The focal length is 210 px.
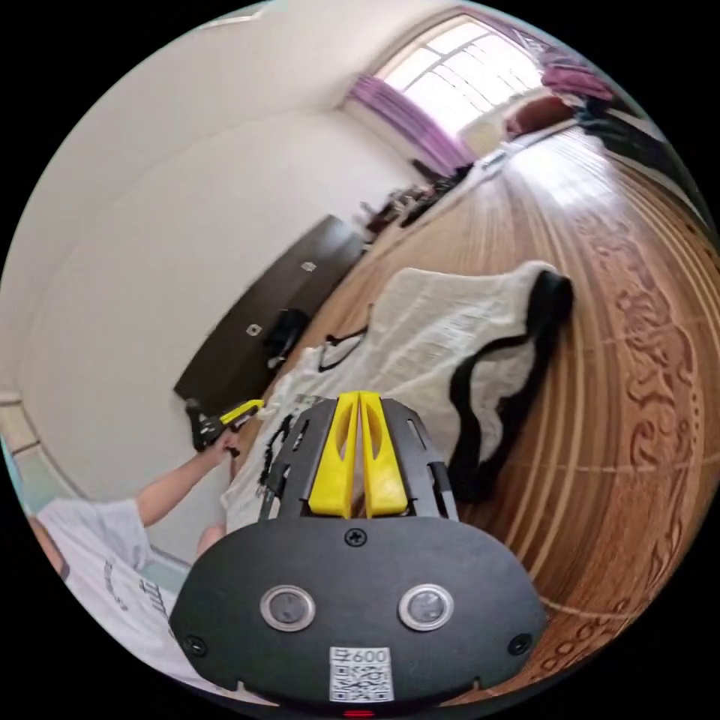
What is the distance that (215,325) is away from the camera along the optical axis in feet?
5.31

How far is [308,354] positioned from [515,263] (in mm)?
657

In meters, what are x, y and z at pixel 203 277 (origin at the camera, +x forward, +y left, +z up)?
(1.549, 1.485, 0.861)

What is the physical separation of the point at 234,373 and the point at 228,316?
0.52 meters

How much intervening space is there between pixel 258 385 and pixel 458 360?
1.81 meters

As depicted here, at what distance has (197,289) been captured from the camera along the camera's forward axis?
1529 millimetres

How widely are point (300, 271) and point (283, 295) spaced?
0.33 meters

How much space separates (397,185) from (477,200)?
11.679 feet

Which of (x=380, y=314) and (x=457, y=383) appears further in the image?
(x=380, y=314)

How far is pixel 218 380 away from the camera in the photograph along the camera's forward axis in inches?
62.04

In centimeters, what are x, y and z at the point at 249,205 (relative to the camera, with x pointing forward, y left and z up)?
(171.5, 123.7, 181.6)

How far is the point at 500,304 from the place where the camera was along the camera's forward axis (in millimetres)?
197

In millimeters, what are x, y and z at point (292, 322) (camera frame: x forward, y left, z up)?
(1307, 447, 307)

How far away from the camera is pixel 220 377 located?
1584 mm

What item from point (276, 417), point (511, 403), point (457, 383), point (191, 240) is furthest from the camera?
point (191, 240)

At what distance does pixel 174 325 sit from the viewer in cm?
144.2

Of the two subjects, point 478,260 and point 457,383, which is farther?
point 478,260

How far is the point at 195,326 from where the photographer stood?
1.53 metres

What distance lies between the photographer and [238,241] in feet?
5.56

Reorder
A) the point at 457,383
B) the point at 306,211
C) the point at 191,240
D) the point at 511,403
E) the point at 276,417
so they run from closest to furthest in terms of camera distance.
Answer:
1. the point at 511,403
2. the point at 457,383
3. the point at 276,417
4. the point at 191,240
5. the point at 306,211

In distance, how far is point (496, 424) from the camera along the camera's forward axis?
0.456 feet

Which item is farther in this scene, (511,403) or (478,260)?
(478,260)

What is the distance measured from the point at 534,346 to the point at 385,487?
6.63 inches
